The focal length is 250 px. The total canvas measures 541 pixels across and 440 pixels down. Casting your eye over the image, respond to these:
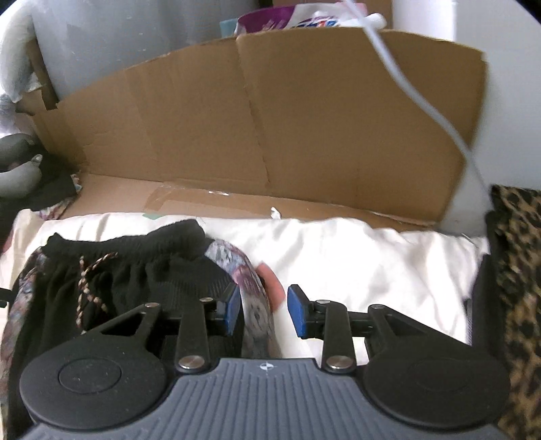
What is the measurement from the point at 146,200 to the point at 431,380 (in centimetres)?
45.5

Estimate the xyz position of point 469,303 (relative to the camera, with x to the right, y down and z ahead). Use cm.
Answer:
(18.8, 6.8, 17.4)

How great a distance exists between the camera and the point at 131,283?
234 mm

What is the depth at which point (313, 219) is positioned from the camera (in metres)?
0.31

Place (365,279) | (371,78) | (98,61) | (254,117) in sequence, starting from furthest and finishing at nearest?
1. (98,61)
2. (254,117)
3. (365,279)
4. (371,78)

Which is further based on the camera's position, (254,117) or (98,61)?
(98,61)

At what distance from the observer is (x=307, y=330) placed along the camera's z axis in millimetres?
93

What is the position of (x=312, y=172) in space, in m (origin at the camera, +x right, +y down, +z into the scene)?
(0.052, -0.070, 0.292)

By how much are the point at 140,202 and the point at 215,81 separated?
26.0 cm

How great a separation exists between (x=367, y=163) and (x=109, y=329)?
26.5cm

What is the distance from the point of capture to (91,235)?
33.1cm

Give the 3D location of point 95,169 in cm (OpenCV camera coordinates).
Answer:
(-43.5, -15.3, 51.2)

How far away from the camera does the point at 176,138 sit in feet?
1.11

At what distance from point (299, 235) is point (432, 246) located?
0.492 ft

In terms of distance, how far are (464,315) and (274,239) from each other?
0.21m

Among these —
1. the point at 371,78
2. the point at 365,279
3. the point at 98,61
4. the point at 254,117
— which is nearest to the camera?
the point at 371,78

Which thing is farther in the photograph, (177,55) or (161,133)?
(161,133)

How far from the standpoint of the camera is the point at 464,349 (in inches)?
2.00

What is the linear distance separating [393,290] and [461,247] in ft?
0.38

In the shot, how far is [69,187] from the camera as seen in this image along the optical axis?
47.7cm

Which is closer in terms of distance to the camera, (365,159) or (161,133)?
(365,159)

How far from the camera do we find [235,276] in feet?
0.71

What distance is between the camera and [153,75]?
0.878 feet
